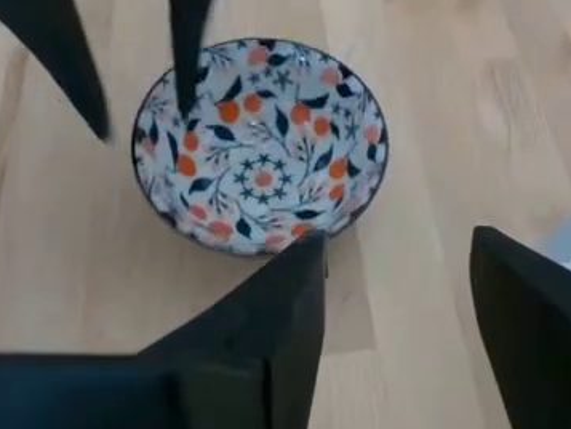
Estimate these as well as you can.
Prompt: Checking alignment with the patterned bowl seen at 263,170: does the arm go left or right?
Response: left

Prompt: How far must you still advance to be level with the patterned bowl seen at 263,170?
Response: 17.3 cm

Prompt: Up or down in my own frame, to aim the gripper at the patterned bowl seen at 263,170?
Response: down

